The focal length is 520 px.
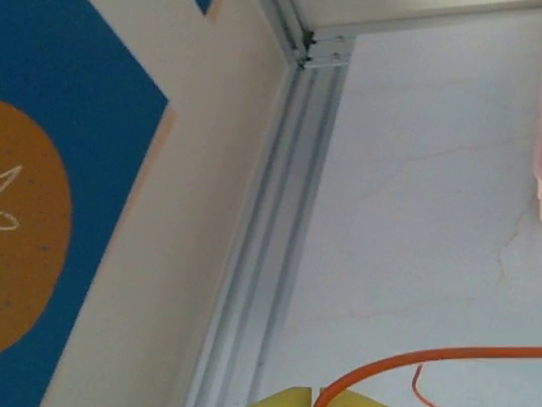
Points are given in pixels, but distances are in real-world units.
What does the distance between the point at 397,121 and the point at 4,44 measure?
0.36 metres

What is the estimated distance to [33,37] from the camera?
1.176ft

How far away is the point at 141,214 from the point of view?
17.91 inches

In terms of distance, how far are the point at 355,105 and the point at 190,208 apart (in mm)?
212

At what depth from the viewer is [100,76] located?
0.41 m

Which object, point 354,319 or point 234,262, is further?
point 234,262

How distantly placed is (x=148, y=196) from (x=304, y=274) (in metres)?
0.16

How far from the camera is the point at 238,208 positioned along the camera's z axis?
0.60 meters

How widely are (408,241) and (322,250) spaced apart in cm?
8.2

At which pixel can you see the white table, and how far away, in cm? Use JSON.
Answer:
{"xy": [441, 249], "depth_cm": 45.0}

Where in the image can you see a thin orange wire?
[521,353]

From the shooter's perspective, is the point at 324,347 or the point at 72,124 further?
the point at 324,347

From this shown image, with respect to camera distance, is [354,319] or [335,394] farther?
[354,319]

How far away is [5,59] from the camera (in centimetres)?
34.0

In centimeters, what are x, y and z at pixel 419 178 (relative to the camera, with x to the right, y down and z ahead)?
(14.3, -2.4, 49.5)

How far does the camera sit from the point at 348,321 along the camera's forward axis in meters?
0.45

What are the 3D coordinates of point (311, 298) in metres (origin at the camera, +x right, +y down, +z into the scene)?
(0.037, 0.087, 0.473)

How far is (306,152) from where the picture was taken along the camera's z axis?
1.906 feet

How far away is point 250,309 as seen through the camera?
50.3cm
